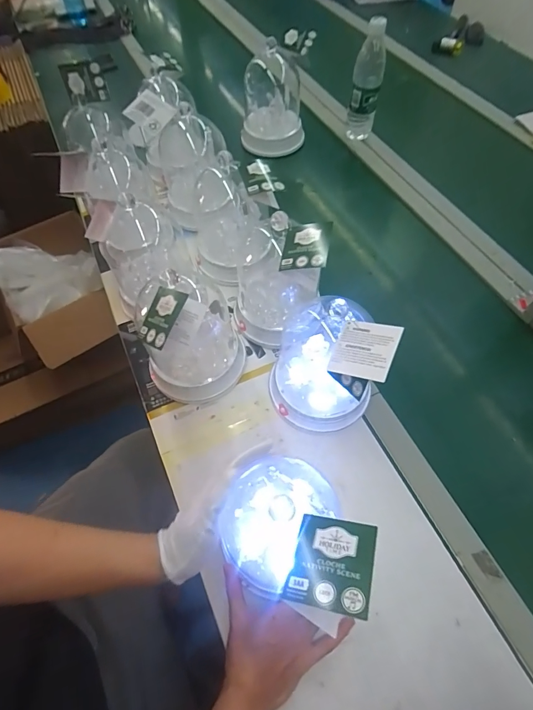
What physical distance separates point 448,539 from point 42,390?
3.691 feet

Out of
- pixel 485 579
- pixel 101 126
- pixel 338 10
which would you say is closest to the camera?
pixel 485 579

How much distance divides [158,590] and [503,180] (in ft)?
4.04

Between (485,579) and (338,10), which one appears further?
(338,10)

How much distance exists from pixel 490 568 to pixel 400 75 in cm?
125.5

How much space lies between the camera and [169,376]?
573 millimetres

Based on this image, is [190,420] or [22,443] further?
[22,443]

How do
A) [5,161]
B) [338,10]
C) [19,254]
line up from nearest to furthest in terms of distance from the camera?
[19,254], [5,161], [338,10]

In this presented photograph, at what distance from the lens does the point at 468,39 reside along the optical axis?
4.182 feet

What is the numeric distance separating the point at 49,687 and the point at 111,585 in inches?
3.10

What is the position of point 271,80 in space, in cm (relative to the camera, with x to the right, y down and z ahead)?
(1.1, -62.7, 86.4)

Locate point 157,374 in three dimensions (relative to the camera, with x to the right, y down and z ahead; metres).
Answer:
(-0.168, 0.030, 0.587)

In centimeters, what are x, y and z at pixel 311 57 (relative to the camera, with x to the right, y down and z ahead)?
(21.6, -144.4, 183.9)

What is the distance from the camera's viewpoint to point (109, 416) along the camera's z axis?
1295 millimetres

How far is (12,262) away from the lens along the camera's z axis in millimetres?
1049

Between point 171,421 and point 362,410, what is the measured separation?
0.943ft

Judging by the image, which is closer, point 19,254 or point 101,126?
point 101,126

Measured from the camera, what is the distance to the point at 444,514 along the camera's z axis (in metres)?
0.52

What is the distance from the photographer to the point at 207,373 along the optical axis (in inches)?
22.40

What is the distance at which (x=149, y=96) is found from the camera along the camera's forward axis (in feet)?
2.15

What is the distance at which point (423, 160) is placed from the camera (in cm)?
116.6

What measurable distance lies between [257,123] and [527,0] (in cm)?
120.1

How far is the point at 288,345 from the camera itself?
600 millimetres
